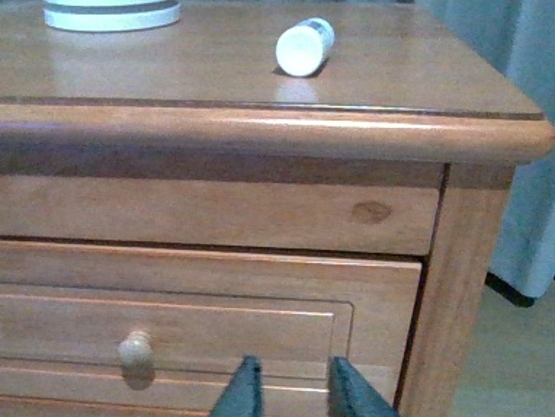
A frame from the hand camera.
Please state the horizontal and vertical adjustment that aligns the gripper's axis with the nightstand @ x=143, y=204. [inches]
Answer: It's 2.8 in left and 3.4 in down.
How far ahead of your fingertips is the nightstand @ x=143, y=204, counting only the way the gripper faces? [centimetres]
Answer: 24.7 cm forward.
